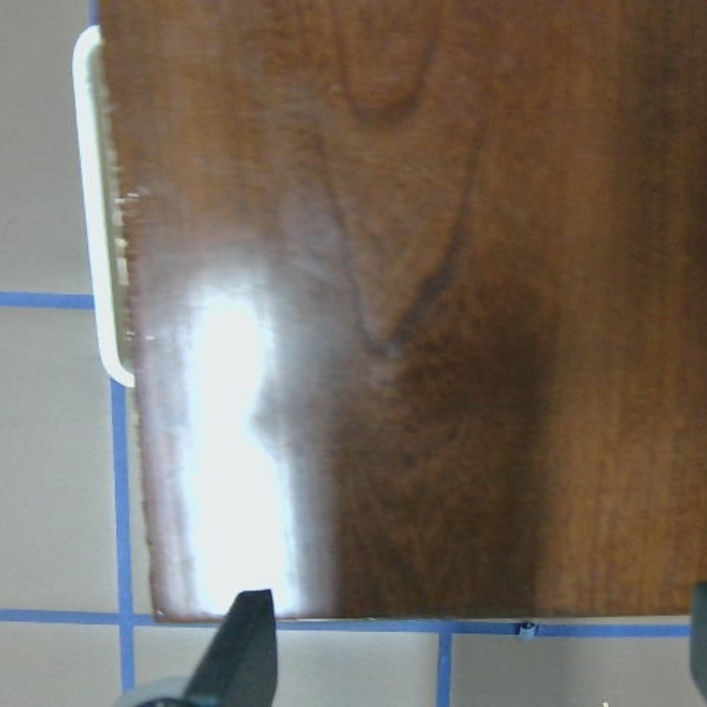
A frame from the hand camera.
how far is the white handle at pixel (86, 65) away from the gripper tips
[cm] 28.7 cm
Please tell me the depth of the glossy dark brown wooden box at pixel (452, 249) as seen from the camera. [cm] 27.0 cm
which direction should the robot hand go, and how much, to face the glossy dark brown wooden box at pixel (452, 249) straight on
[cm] left: 0.2 cm, then up: 8.7 cm
